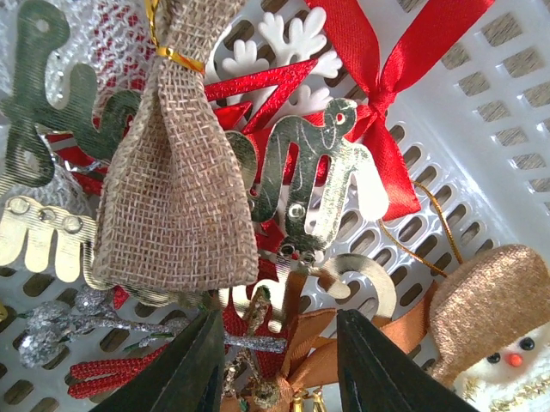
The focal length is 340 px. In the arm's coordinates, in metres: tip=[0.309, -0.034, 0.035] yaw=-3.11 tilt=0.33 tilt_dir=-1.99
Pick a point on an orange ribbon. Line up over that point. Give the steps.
Orange ribbon: pixel (302, 371)
Spot straight below the gripper: (276, 317)
Error right in the image ≈ 0.007 m
Error up in the image ≈ -0.017 m
Image right, in the arm's axes = (cos(yaw), sin(yaw)) = (cos(-3.11), sin(-3.11)) = (-1.000, -0.032)
Image up, in the arm's axes = (-sin(yaw), cos(yaw)) = (0.032, -1.000)
Move = error right * image right + error up * image up = 0.007 * (-1.000, -0.032) + (-0.017) * (0.032, -1.000) = (-0.008, 0.017) m
Goal = tip + move = (0.309, -0.034) + (-0.008, 0.017) = (0.301, -0.017) m
Length of the move = sqrt((-0.008)^2 + 0.017^2) = 0.019 m
Lined up before the move (within 0.02 m)? 0.019 < 0.02, so yes
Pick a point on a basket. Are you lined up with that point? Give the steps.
Basket: pixel (470, 126)
Spot straight below the gripper: (276, 317)
Error right in the image ≈ 0.064 m
Error up in the image ≈ 0.058 m
Image right, in the arm's axes = (cos(yaw), sin(yaw)) = (cos(-3.11), sin(-3.11)) = (-1.000, -0.032)
Image up, in the arm's axes = (-sin(yaw), cos(yaw)) = (0.032, -1.000)
Move = error right * image right + error up * image up = 0.064 * (-1.000, -0.032) + 0.058 * (0.032, -1.000) = (-0.062, -0.060) m
Goal = tip + move = (0.309, -0.034) + (-0.062, -0.060) = (0.247, -0.094) m
Length of the move = sqrt((-0.062)^2 + (-0.060)^2) = 0.086 m
Lined up (within 0.02 m)? 0.086 >= 0.02, so no
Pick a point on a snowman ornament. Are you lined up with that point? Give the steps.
Snowman ornament: pixel (510, 379)
Spot straight below the gripper: (276, 317)
Error right in the image ≈ 0.082 m
Error up in the image ≈ -0.029 m
Image right, in the arm's axes = (cos(yaw), sin(yaw)) = (cos(-3.11), sin(-3.11)) = (-1.000, -0.032)
Image up, in the arm's axes = (-sin(yaw), cos(yaw)) = (0.032, -1.000)
Move = error right * image right + error up * image up = 0.082 * (-1.000, -0.032) + (-0.029) * (0.032, -1.000) = (-0.083, 0.026) m
Goal = tip + move = (0.309, -0.034) + (-0.083, 0.026) = (0.226, -0.008) m
Length of the move = sqrt((-0.083)^2 + 0.026^2) = 0.087 m
Lined up (within 0.02 m)? 0.087 >= 0.02, so no
